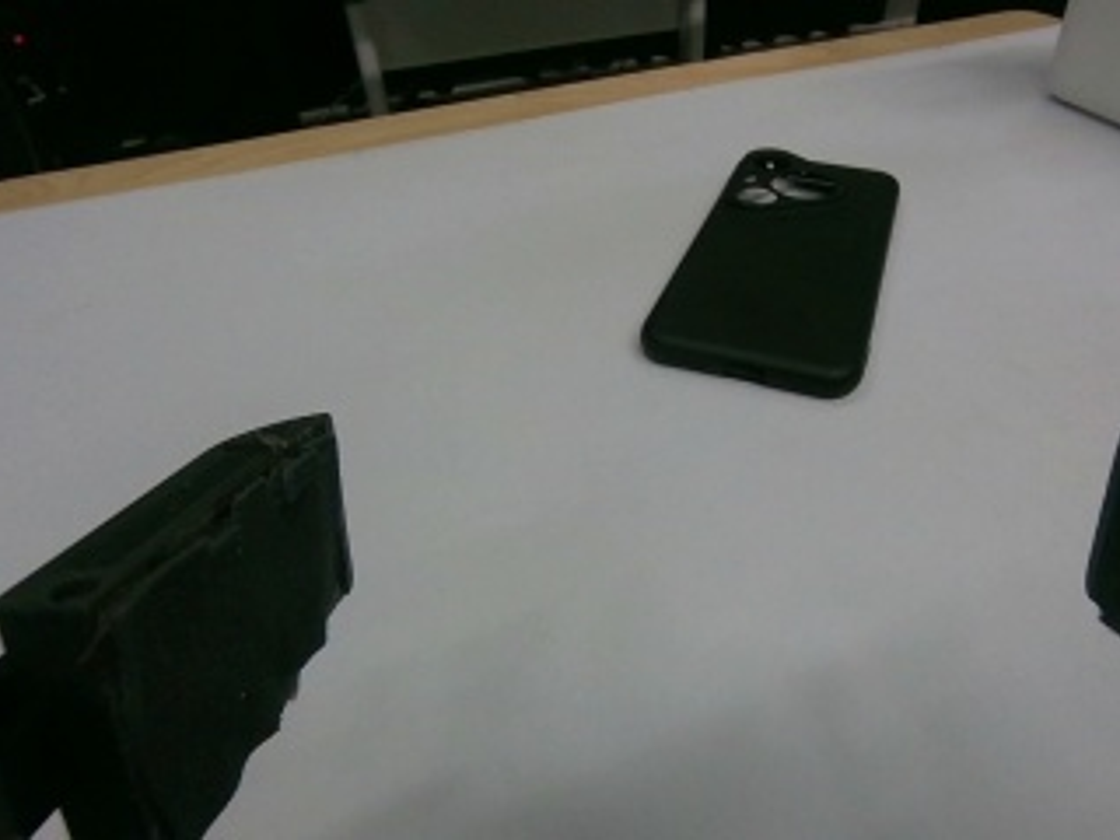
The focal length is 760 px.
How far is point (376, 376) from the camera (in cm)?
26.1
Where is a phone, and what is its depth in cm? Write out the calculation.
Location: (764, 309)
Edges: (688, 250), (876, 290)
Apparent span = √((876 − 688)² + (290 − 250)²) = 192 px
Physical span ≈ 7.4 cm
Distance = focal length × physical span ÷ apparent span = 760 × 7.4 ÷ 192 = 29.3 cm
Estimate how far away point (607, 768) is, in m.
0.164
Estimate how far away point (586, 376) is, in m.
0.261
